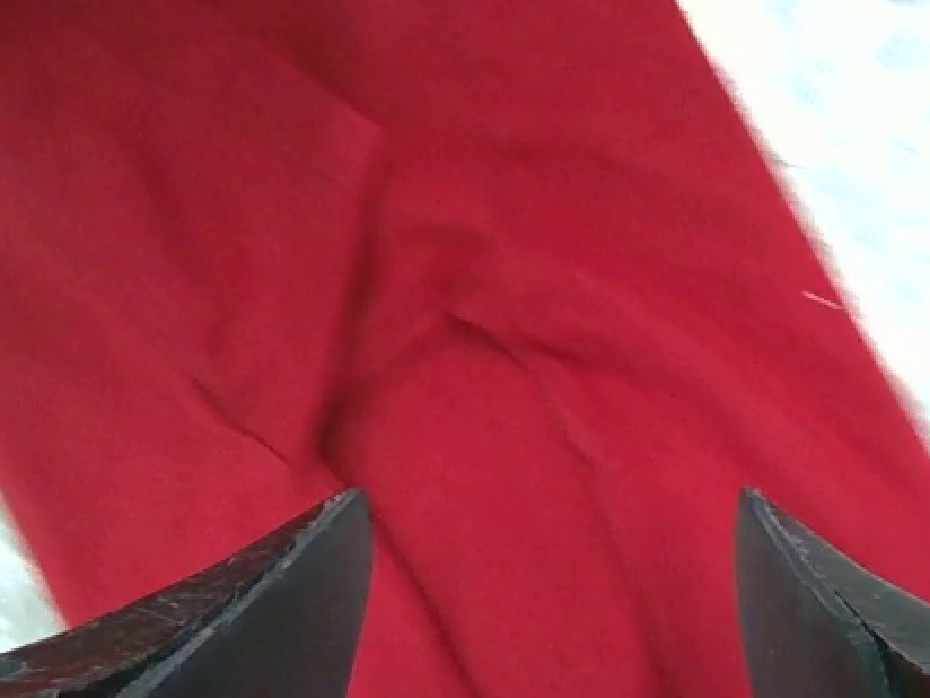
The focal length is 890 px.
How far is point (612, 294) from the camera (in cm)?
26.7
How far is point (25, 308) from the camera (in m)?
0.285
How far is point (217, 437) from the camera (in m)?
0.280
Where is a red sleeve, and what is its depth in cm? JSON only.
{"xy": [269, 188], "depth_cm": 26.7}
